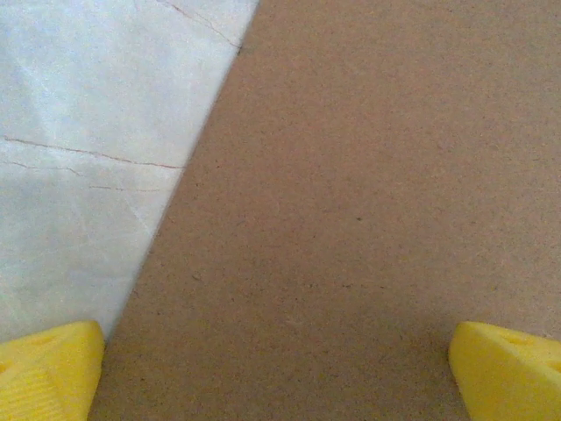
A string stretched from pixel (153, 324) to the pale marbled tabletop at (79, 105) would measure 6.4 centimeters.
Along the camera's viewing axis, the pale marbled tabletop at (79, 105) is 9.1 centimeters out.
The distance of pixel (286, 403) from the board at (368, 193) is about 6.8 centimeters.
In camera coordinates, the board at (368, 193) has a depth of 10.9 centimeters.
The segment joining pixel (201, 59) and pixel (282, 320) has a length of 8.4 centimeters.
